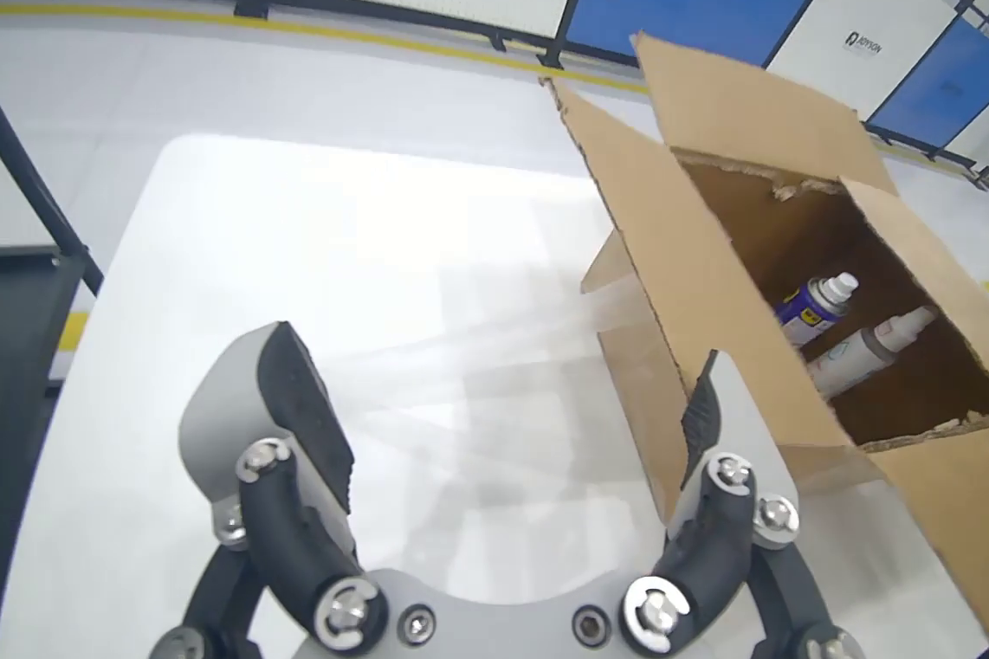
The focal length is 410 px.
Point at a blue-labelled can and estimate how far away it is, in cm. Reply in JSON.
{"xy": [816, 305], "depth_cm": 36.3}
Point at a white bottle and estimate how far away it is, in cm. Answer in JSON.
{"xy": [871, 349], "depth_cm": 34.4}
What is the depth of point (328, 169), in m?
0.432
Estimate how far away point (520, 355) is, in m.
0.361
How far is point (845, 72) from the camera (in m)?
2.676
